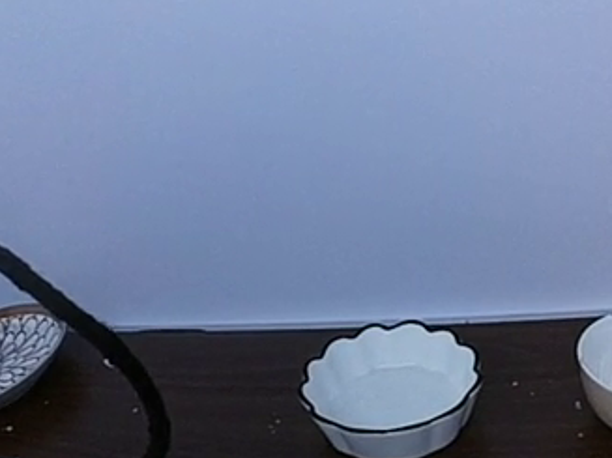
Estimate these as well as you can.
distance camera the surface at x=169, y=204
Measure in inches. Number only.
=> 26.1
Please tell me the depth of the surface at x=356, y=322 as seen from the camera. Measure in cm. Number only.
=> 64.5
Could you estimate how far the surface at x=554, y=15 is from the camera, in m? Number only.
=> 0.498
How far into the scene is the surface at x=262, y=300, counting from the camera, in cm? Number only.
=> 67.7
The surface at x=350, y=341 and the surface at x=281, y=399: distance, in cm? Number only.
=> 8.1
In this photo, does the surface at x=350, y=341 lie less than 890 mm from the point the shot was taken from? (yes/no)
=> Yes
